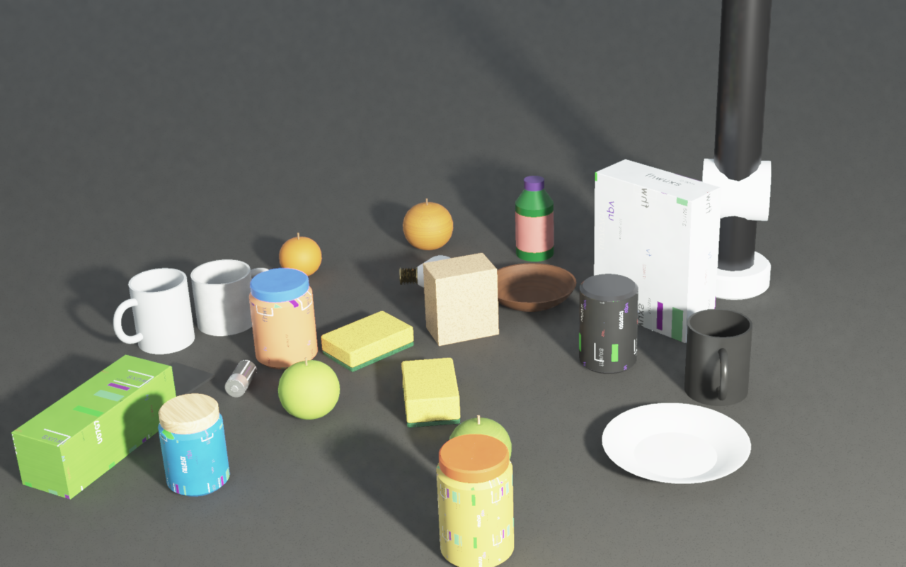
Depth reading at the mug @ [158, 312]?
roughly 1.77 meters
What is the true 3D distance from the can @ [608, 323] to the mug @ [158, 312]?
roughly 0.59 meters
What's the distance to the sponge @ [430, 393] from the camera position?
roughly 1.61 meters
How far is the can @ [608, 323] from me, looking through this camera?
roughly 1.67 meters
In the actual world, the box @ [461, 298] is how far from the sponge @ [430, 393]?
roughly 0.20 meters
does the surface at [321, 169] sit closer to the lens than the surface at [216, 343] does
no
How far is the box @ [461, 298] from me, looking through this camera?
roughly 1.77 meters
what is distance of the surface at [555, 303] to the camera
roughly 1.84 meters
